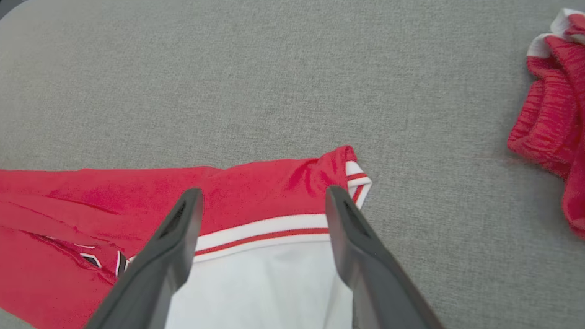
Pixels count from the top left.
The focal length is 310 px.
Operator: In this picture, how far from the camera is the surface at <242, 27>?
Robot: 294 millimetres
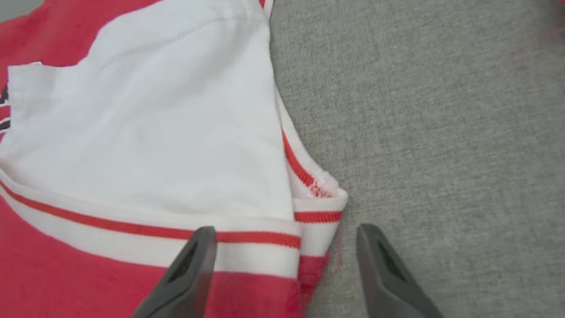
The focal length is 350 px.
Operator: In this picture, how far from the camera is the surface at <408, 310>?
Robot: 72 millimetres
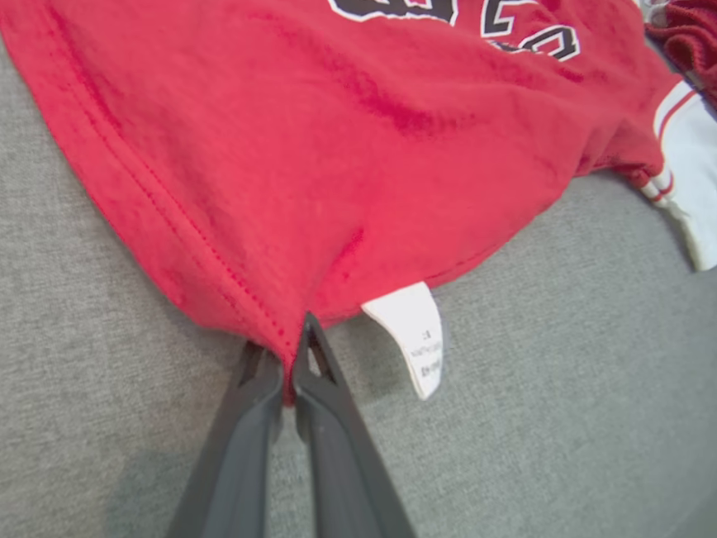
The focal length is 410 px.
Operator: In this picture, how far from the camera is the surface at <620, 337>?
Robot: 200 millimetres
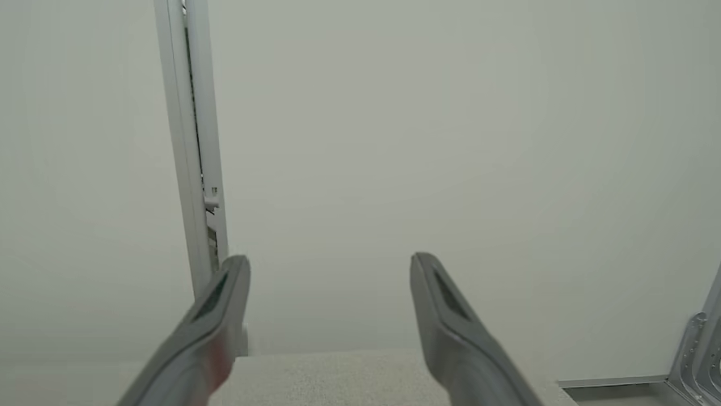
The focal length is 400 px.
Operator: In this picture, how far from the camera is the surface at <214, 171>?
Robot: 640 millimetres
